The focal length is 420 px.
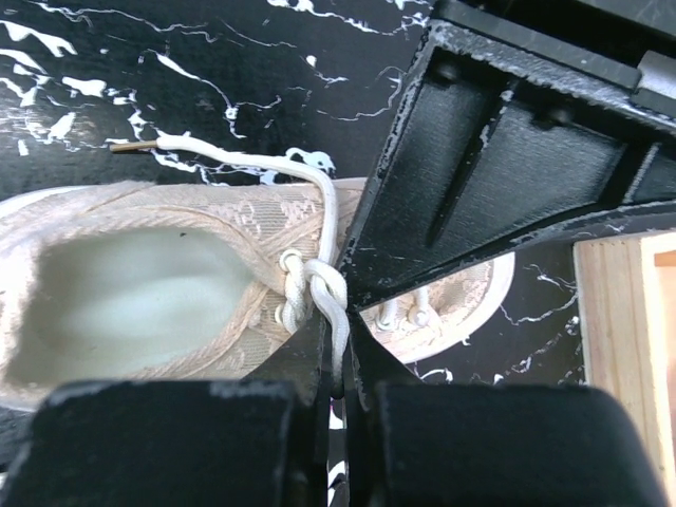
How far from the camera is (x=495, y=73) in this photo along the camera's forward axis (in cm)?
9.7

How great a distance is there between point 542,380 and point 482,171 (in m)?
0.26

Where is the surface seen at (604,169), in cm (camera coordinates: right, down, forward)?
(6.9, -2.3, 10.7)

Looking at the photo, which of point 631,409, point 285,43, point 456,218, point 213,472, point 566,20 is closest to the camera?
point 213,472

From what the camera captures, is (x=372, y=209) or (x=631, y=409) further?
(x=631, y=409)

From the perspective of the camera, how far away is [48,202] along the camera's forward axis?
0.368 ft

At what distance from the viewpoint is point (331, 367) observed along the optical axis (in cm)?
8.9

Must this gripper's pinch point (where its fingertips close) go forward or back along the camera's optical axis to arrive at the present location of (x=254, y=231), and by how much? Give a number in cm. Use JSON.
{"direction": "back", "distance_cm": 2.2}

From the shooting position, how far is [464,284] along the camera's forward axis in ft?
0.69

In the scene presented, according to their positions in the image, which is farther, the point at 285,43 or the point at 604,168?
the point at 285,43

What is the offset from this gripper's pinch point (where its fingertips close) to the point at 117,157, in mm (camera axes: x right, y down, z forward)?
(-94, -62, 26)

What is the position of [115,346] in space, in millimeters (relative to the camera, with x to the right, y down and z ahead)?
(-75, 29, 135)

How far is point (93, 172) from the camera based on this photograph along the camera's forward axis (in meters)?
0.17

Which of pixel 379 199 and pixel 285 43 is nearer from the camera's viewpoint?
pixel 379 199

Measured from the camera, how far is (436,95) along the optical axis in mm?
107

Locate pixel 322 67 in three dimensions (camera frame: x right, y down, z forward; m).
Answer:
(-0.011, -0.106, 0.229)

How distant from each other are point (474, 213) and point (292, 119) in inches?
5.28

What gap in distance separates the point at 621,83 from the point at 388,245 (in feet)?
0.23

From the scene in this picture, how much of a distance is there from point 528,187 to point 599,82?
0.03 m

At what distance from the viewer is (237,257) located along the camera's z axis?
0.451 ft

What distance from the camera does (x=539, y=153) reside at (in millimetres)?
108

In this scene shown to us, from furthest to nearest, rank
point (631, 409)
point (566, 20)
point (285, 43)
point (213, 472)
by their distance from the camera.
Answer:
point (631, 409)
point (285, 43)
point (566, 20)
point (213, 472)

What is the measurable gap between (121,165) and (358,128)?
126 millimetres

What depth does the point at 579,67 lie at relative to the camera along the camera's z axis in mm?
92

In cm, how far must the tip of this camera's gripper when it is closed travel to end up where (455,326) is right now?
8.2

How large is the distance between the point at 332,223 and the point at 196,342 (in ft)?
0.21

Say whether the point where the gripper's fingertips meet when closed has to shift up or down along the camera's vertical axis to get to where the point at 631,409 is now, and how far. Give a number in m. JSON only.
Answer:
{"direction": "down", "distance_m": 0.097}
